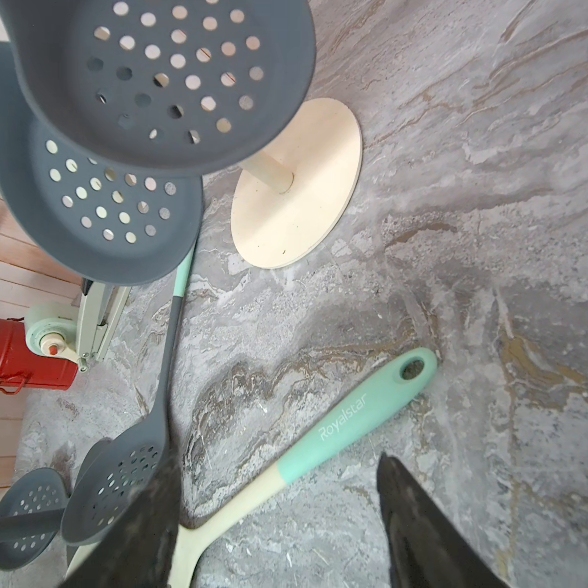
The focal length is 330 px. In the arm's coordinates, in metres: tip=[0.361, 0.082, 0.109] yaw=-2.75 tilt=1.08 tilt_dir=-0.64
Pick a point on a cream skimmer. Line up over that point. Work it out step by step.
Cream skimmer: pixel (345, 423)
Where the gripper would land: (421, 462)
Gap right in the image ≈ -0.032 m
Gap up in the image ≈ 0.017 m
Image right, in the arm's axes = (cos(yaw), sin(yaw)) = (cos(-2.75), sin(-2.75)) = (-0.924, -0.382)
Image up, in the arm's axes = (-sin(yaw), cos(yaw)) = (0.382, -0.924)
Move = gap right · image right + gap up · image up = -0.032 · (-0.924, -0.382) + 0.017 · (0.382, -0.924) = (0.036, -0.003) m
Target = tip + move = (0.361, 0.082) + (0.036, -0.003) = (0.397, 0.079) m
Distance to move = √(0.036² + (-0.003)²) = 0.036 m
Lined up already (within 0.02 m)? 0.036 ≥ 0.02, so no
